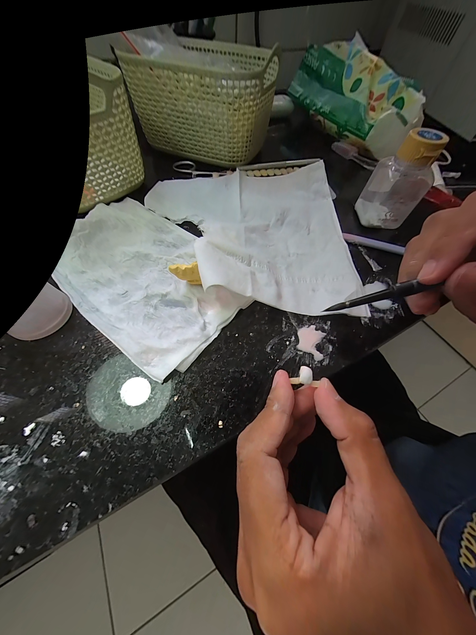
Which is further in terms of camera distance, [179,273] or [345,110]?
[345,110]

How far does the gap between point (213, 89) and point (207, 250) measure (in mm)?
184

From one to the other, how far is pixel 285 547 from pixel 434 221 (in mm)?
174

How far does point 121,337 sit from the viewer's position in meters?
0.139

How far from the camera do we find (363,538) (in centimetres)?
8.0

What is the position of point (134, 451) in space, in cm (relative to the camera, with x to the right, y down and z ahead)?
(-5.6, 7.3, 11.0)

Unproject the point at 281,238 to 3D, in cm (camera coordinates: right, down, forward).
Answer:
(4.3, -7.7, 19.9)

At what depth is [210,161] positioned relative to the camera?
0.849 feet

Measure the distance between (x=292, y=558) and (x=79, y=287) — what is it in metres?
0.201

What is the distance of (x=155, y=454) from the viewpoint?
0.109m

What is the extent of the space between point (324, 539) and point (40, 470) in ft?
0.449

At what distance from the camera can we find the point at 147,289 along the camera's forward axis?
0.161 m

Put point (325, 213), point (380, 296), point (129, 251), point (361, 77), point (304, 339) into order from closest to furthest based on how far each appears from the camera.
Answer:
point (380, 296) → point (304, 339) → point (129, 251) → point (325, 213) → point (361, 77)

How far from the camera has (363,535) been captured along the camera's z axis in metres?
0.080

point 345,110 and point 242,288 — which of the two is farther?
point 345,110

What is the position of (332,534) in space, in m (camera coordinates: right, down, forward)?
(0.037, 0.086, 0.080)

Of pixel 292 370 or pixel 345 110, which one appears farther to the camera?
pixel 345 110

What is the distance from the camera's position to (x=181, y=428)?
0.116 m

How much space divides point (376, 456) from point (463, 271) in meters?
0.099

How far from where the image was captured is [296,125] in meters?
0.354

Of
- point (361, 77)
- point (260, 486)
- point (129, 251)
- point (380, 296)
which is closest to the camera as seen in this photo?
point (260, 486)

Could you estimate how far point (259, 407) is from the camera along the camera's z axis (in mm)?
124

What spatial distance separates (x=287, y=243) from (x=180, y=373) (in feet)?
0.496
